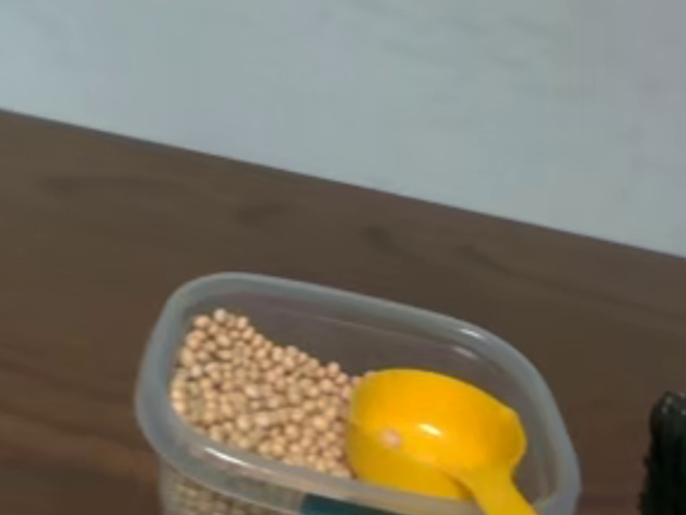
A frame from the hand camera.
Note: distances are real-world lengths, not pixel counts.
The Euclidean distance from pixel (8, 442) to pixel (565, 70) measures 47.7 centimeters.
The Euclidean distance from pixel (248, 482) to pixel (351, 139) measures 41.0 centimeters.
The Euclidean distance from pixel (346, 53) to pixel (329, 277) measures 18.6 centimeters.
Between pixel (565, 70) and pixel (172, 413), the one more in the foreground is pixel (172, 413).
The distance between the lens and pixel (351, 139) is 61.9 centimeters.
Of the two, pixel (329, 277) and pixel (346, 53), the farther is pixel (346, 53).
